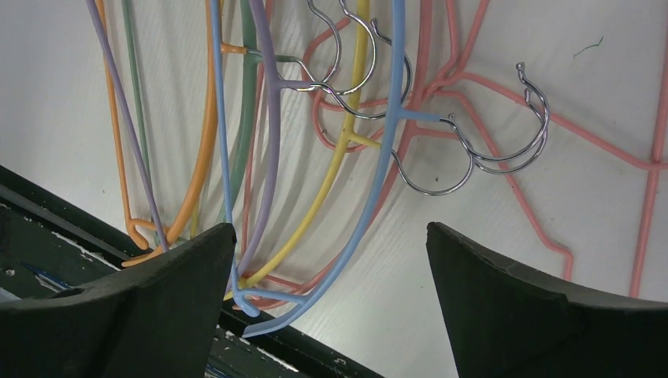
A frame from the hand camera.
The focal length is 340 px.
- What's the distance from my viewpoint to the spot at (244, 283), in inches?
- 11.6 inches
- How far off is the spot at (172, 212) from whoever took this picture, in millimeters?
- 311 millimeters
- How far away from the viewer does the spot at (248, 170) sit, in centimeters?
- 27.9 centimeters
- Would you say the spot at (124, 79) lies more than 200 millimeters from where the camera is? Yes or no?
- Yes
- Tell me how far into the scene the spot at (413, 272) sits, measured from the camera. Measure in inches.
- 10.9 inches
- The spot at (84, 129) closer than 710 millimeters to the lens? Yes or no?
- Yes
